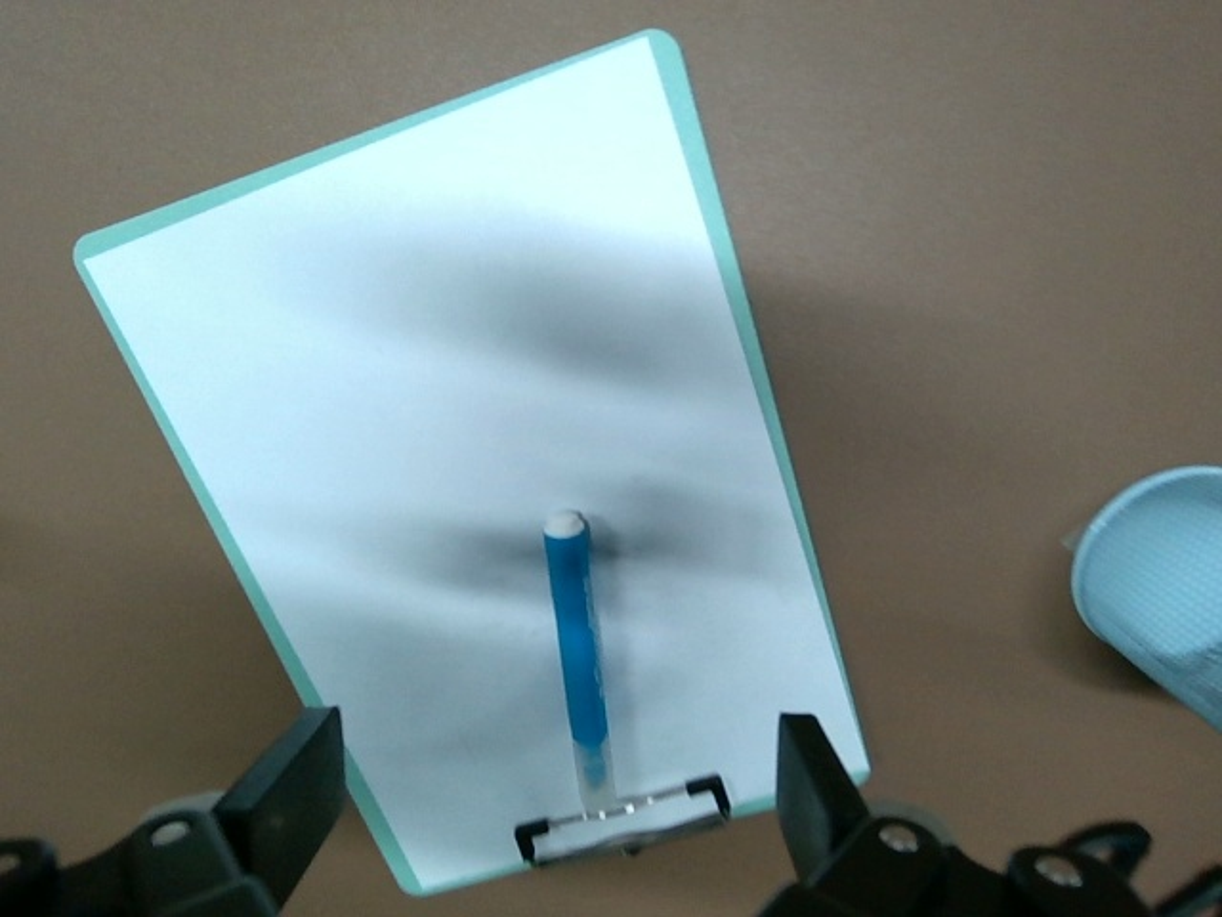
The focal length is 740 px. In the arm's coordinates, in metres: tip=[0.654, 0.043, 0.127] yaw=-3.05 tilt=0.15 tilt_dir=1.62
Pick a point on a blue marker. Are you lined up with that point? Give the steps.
Blue marker: at (566, 533)
Spot straight below the gripper: (585, 537)
Offset right in the image ≈ -0.008 m
Offset up in the image ≈ 0.003 m
Image right, in the arm's axes = (cos(yaw), sin(yaw)) = (cos(-3.05), sin(-3.05)) = (-0.996, -0.091)
Image up, in the arm's axes = (-sin(yaw), cos(yaw)) = (0.091, -0.996)
Move = offset right * image right + offset up * image up = -0.008 * (-0.996, -0.091) + 0.003 * (0.091, -0.996) = (0.008, -0.002) m
New position = tip + move = (0.654, 0.043) + (0.008, -0.002) = (0.662, 0.041) m
Length of the move = sqrt(0.008^2 + (-0.002)^2) = 0.008 m
Lined up (within 0.02 m)? 0.008 < 0.02, so yes
